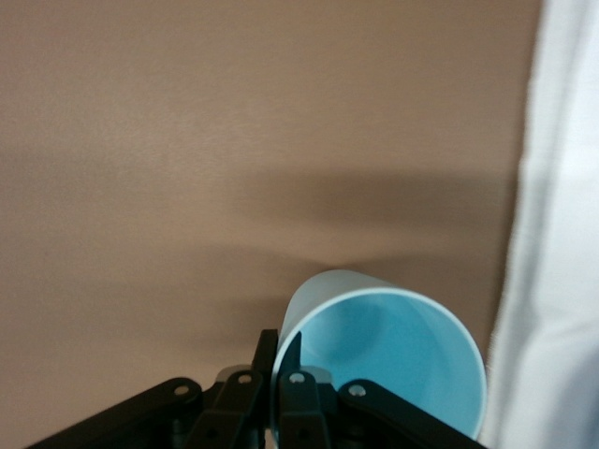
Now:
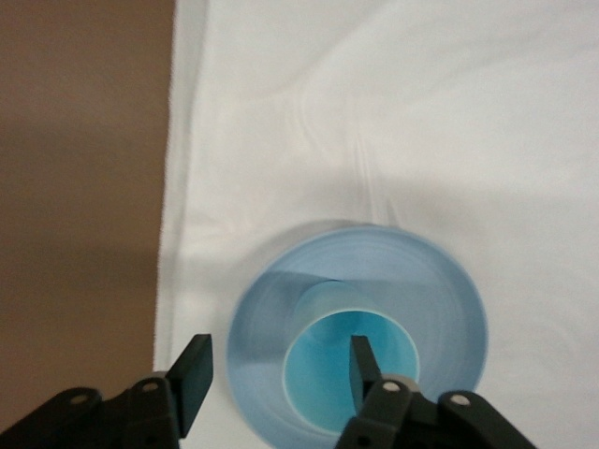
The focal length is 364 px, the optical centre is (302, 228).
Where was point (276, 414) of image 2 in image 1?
out of view
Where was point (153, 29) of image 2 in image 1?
[506, 103]
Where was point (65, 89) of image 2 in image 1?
[402, 179]
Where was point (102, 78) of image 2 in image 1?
[444, 163]
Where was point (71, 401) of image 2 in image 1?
on the gripper
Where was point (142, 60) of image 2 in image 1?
[491, 139]
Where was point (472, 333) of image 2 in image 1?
out of view
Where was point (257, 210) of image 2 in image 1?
out of view
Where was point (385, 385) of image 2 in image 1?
on the gripper
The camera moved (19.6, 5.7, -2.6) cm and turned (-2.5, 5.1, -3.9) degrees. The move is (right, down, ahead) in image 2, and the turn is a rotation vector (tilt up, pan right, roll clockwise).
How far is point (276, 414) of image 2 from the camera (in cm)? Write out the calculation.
Match in image 1: out of view, so can't triangulate
Estimated depth ≈ 28.0 cm
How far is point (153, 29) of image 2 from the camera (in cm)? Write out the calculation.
Match in image 1: (506, 103)
Lens distortion: small
With the camera's turn undone = (506, 103) rotated by (2.5, -5.1, 3.9) degrees = (476, 104)
Parallax in x = 476 − 153 = 323 px
Pixels from centre = 476 − 302 = 174 px
Depth = (focal length × move right − pixels from centre × move ahead) ÷ parallax = (364 × 19.6 − 174 × (-2.6)) ÷ 323 = (7134.4 − (-452.4)) ÷ 323 = 7586.8 ÷ 323 = 23.5 cm
